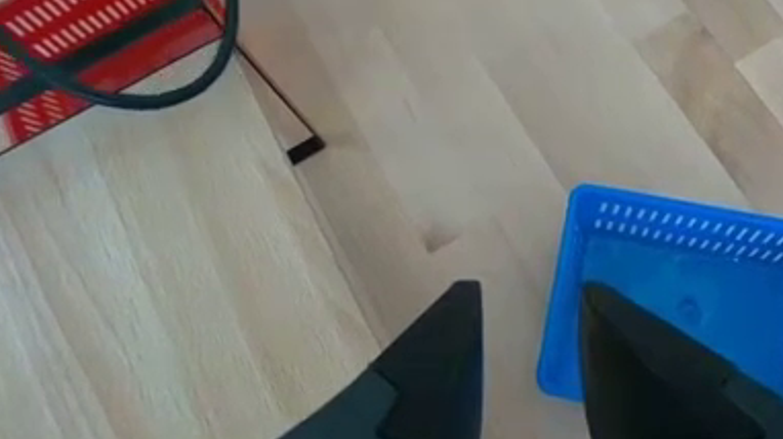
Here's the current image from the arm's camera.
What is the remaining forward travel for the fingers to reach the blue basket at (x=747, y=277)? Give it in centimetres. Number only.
27
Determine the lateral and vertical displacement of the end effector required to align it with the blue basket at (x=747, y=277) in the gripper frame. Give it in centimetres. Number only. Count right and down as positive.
16, 13
